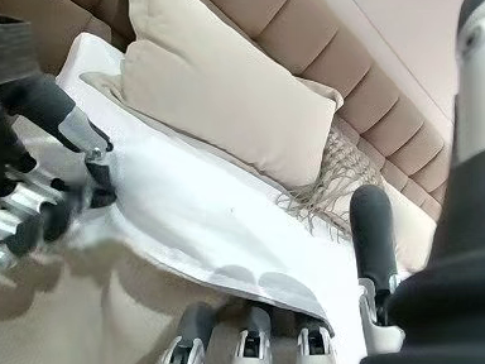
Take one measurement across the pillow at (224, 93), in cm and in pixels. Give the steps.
Physical size: about 56.8 cm
Edges: (132, 23), (319, 165)
Size in the image = sqrt((319 - 132)^2 + (165 - 23)^2) = 235 px
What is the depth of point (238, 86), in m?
0.90
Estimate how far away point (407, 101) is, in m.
1.42
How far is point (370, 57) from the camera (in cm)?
127.8
